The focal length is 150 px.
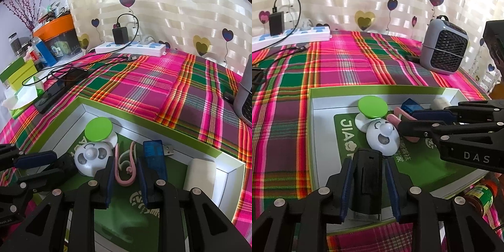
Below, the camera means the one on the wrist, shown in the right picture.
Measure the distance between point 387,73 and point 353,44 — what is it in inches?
5.93

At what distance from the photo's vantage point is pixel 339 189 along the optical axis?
0.261 ft

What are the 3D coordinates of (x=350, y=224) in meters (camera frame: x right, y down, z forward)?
(-0.019, 0.075, 0.093)

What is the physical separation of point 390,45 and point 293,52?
0.893ft

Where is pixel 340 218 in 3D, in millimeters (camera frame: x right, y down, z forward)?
(-18, 47, 63)

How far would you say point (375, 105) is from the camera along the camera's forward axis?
16.0 centimetres

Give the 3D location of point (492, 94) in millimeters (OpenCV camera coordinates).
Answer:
(812, -213, 806)

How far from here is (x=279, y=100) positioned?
0.172 m

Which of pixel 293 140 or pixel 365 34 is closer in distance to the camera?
pixel 293 140

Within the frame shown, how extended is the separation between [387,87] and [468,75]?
1.309 feet

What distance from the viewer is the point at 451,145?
0.096 meters

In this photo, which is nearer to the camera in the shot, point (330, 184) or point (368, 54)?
point (330, 184)

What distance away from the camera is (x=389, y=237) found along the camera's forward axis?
10.6cm

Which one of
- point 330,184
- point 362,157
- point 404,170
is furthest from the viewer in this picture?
point 404,170

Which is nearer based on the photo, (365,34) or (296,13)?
(296,13)

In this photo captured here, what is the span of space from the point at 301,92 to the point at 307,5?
13.51 inches

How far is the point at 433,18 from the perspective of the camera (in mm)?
445

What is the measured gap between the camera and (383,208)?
120 mm

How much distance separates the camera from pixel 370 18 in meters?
0.403

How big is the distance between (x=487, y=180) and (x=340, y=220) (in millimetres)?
147

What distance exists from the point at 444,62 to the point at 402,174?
0.306 metres

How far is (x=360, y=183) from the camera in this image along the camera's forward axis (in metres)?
0.110

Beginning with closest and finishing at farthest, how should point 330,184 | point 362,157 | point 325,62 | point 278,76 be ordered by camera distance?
1. point 330,184
2. point 362,157
3. point 278,76
4. point 325,62
